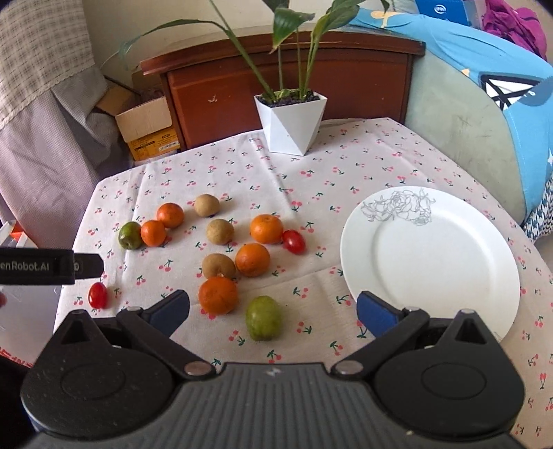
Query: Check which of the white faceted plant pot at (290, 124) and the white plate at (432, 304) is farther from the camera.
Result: Of the white faceted plant pot at (290, 124) and the white plate at (432, 304), the one with the larger depth is the white faceted plant pot.
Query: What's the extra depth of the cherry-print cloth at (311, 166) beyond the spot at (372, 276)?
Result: The cherry-print cloth at (311, 166) sits deeper in the scene than the spot at (372, 276), by 12.9 centimetres.
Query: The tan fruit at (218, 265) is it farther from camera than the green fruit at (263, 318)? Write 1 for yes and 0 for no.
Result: 1
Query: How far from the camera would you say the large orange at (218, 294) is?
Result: Along the camera's viewing axis, the large orange at (218, 294) is 20.1 centimetres out.
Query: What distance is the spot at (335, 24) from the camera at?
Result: Seen from the camera, the spot at (335, 24) lies at a depth of 27.1 centimetres.
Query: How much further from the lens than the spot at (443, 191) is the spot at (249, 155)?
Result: Relative to the camera, the spot at (249, 155) is deeper than the spot at (443, 191) by 9.5 centimetres.
